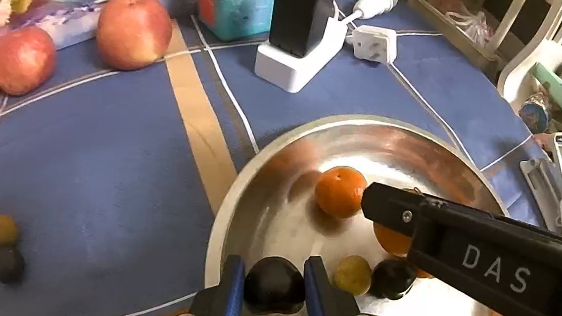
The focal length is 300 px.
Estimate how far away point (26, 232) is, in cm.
16.8
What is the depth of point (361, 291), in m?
0.167
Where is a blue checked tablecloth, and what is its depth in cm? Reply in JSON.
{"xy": [91, 192], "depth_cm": 19.1}
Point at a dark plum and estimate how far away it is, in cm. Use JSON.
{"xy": [273, 284], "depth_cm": 11.6}
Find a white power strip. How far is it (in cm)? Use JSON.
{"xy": [290, 68], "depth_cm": 25.0}
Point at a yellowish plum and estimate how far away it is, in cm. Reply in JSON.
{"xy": [351, 274], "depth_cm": 17.1}
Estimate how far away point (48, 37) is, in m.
0.225
